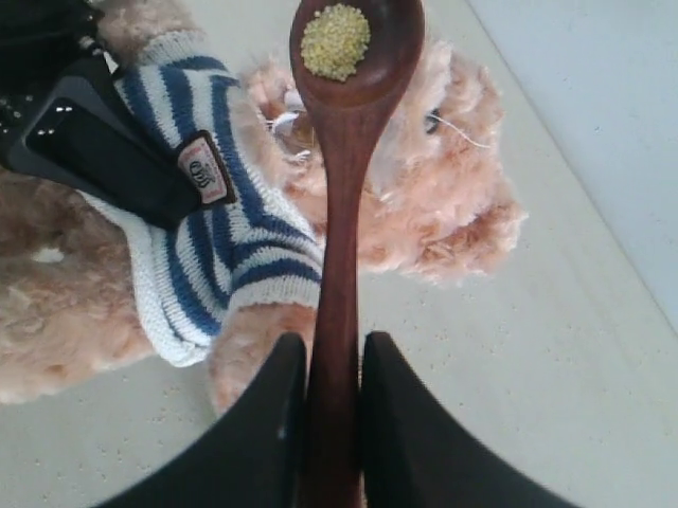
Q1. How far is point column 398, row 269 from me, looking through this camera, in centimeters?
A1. Close to 23.3 centimeters.

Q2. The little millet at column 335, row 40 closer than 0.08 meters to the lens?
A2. No

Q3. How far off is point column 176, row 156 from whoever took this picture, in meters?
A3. It's 0.227 meters away.

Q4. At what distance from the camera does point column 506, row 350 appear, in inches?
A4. It's 16.3 inches away.

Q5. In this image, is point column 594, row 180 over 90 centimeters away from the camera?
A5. No

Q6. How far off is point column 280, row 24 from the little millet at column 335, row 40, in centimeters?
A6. roughly 38.2 centimeters

